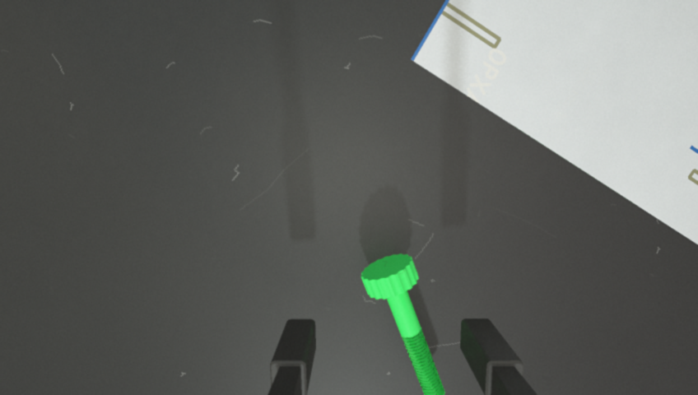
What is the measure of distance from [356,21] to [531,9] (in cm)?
6.2

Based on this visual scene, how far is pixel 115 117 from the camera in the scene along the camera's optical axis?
11.8cm

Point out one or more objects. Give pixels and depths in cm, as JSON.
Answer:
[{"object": "bolt", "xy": [393, 283], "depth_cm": 11.1}]

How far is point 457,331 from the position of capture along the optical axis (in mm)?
134

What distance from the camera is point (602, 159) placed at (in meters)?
0.126

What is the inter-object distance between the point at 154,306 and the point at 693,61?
0.722 feet

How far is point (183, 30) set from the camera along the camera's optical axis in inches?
4.53

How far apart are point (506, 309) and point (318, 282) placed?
0.248 feet

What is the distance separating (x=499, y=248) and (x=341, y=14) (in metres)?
0.104

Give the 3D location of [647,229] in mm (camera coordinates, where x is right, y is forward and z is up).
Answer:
(117, 131, -12)

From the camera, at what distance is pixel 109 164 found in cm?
12.0

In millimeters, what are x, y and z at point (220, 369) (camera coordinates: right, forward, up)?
(-51, 133, -68)

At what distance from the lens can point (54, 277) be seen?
12.6cm

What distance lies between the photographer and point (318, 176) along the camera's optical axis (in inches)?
4.87

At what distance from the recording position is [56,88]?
0.381ft
